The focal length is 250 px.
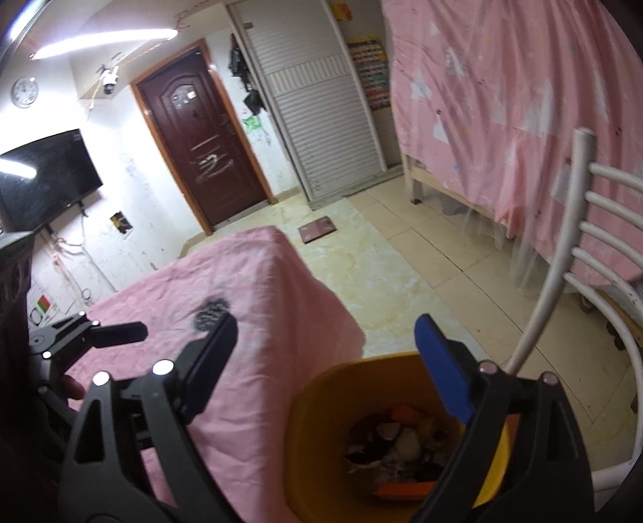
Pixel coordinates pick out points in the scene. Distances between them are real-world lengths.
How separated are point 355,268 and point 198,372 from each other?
4.408 feet

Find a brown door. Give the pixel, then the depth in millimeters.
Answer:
[201, 153], 2245 millimeters

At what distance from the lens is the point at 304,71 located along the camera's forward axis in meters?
1.535

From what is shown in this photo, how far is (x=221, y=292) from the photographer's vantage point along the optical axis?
26.8cm

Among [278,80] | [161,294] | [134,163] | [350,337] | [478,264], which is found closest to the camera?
[161,294]

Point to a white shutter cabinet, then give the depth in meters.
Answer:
(317, 101), 1.689 meters

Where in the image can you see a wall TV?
[44,177]

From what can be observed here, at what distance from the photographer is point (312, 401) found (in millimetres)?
241

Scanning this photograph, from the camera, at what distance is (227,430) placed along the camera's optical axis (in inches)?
5.23

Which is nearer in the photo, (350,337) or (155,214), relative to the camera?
(350,337)

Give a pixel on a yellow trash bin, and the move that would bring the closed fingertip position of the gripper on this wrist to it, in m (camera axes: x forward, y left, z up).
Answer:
(321, 406), offset (0.128, 0.006, -0.148)

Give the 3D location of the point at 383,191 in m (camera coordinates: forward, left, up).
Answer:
(2.019, -0.494, 0.528)

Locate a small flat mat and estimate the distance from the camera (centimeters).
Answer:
(317, 229), 186.0 centimeters

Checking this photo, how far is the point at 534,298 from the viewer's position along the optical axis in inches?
31.23

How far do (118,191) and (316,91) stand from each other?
188.7 centimetres

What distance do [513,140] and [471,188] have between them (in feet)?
1.241

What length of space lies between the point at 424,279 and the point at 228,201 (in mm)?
2228

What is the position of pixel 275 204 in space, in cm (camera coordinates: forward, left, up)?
(260.1, 54.1, 52.8)

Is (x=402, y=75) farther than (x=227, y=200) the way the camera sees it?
No

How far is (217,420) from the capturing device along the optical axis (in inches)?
5.51

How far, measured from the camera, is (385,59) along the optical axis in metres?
1.624

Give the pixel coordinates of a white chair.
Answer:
(578, 282)

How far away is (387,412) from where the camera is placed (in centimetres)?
33.4
